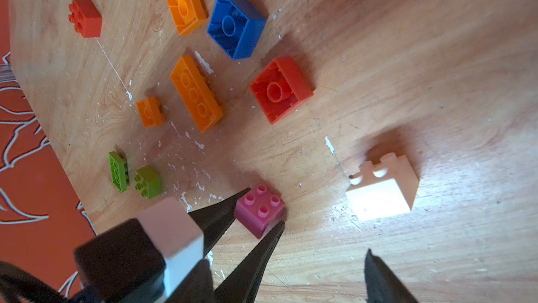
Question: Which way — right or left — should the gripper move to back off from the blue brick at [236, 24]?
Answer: Right.

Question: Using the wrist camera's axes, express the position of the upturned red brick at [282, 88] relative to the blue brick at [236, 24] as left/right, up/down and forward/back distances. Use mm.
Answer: Right by 32 mm, down by 43 mm and back by 7 mm.

